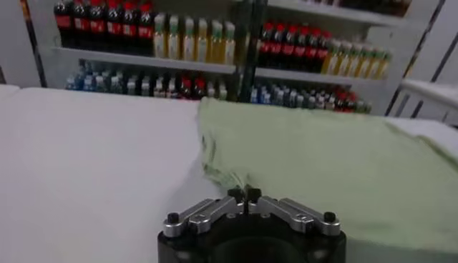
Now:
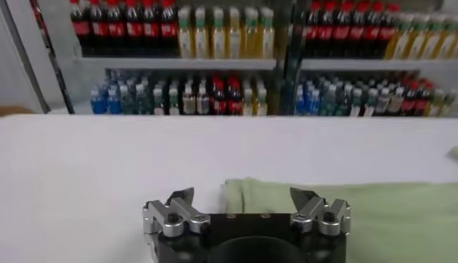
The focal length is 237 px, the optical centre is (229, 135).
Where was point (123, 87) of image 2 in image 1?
[99, 78]
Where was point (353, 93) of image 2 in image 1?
[296, 98]
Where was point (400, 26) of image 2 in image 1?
[331, 49]
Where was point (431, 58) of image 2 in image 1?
[354, 76]
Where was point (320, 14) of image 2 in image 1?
[273, 33]
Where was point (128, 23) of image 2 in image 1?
[109, 22]
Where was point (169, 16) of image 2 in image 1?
[147, 20]
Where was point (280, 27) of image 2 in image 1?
[240, 40]
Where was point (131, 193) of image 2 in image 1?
[130, 135]
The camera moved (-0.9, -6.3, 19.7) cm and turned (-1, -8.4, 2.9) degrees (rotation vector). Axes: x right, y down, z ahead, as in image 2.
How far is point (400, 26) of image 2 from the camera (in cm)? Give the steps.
In image 1: (331, 49)
Lens distortion: small
Corrected for the turn = (331, 49) rotated by (1, 8.4, -2.9) degrees = (371, 31)
Parallax in x = 371 − 400 = -29 px
Pixels from centre = 371 − 229 = 142 px
Depth = (focal length × move right − pixels from centre × move ahead) / parallax = (237 × (-0.9) − 142 × 19.7) / (-29) = (-213.3 − 2797.4) / (-29) = -3010.7 / (-29) = 103.8 cm
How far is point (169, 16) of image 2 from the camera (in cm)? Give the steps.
In image 1: (147, 20)
Lens distortion: small
Corrected for the turn = (147, 20) rotated by (1, 8.4, -2.9) degrees = (178, 23)
Parallax in x = 178 − 169 = 9 px, too small to triangulate
Depth by eye ≈ 97.4 cm
